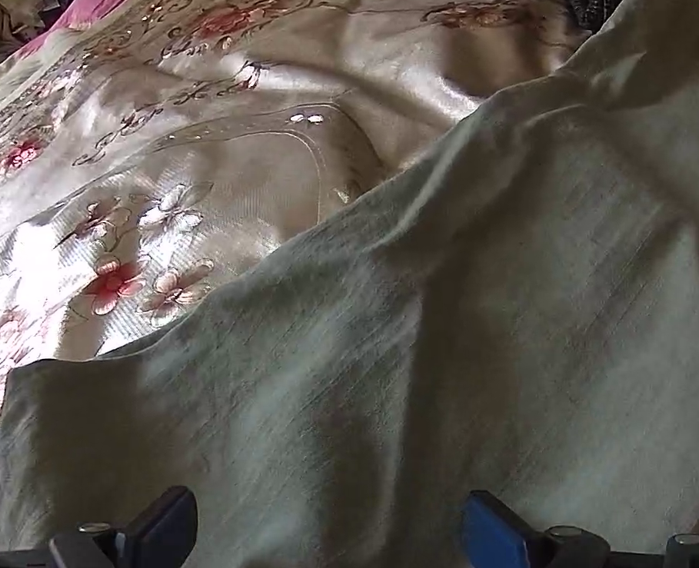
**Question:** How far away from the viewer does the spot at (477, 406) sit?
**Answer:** It's roughly 0.166 meters from the lens.

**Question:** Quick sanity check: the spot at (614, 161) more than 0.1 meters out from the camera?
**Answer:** yes

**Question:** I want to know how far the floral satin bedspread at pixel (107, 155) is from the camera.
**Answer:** Somewhere near 0.436 meters.

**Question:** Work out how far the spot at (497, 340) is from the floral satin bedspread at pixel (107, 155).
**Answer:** Looks like 0.376 meters.

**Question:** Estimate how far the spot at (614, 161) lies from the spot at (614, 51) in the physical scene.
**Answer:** It's about 0.095 meters.

